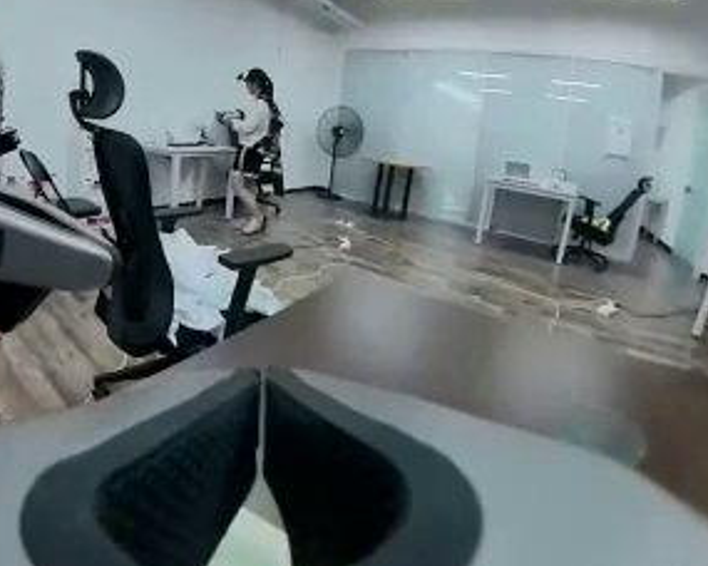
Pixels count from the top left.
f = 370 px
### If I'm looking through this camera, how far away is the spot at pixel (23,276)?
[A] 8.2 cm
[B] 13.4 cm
B

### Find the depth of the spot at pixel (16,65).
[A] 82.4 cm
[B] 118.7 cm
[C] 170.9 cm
C

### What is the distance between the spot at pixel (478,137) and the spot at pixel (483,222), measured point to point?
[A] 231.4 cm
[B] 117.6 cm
B

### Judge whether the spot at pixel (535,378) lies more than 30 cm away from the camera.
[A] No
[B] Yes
B

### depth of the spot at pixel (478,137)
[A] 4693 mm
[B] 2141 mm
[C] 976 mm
A

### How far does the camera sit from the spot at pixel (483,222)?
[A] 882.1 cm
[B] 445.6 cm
B

